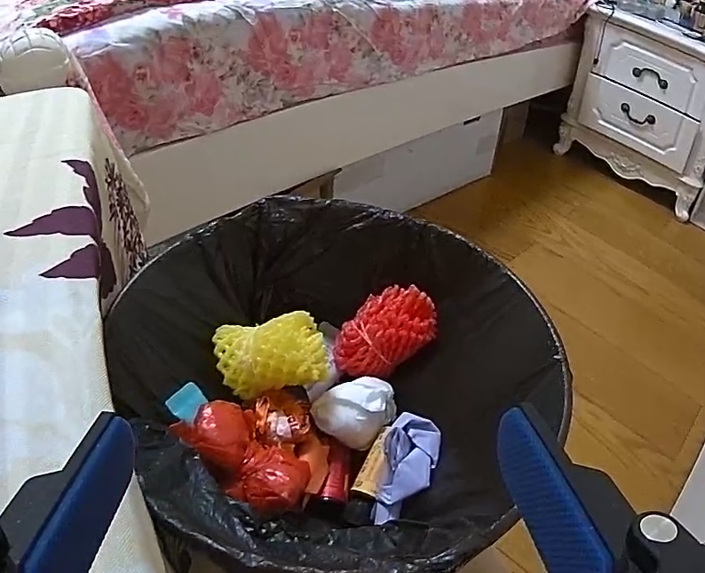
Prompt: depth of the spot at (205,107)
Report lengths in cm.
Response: Approximately 76.8 cm.

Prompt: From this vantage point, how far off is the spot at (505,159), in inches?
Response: Its depth is about 66.3 in.

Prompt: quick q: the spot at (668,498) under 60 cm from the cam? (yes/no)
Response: No

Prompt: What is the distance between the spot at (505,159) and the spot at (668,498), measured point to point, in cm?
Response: Straight line: 118.1 cm.

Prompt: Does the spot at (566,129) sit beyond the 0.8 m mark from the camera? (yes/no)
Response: Yes

